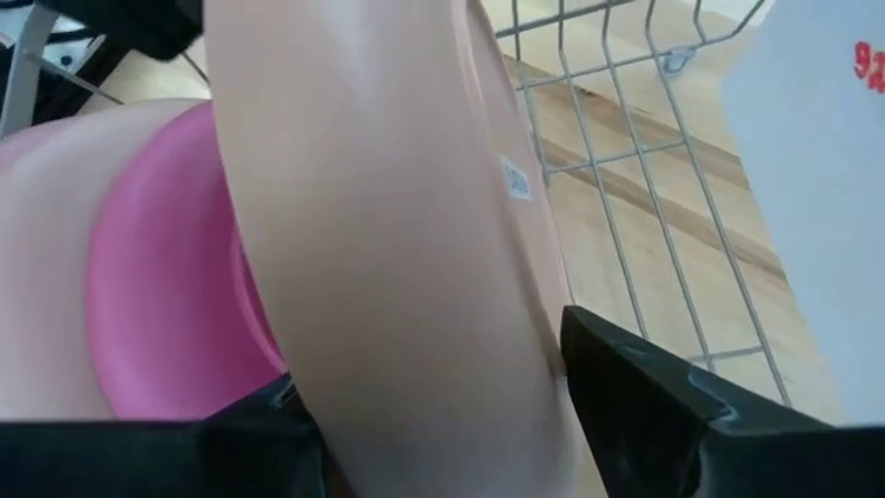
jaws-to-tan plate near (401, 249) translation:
1.6 cm left, 3.2 cm up and 3.3 cm back.
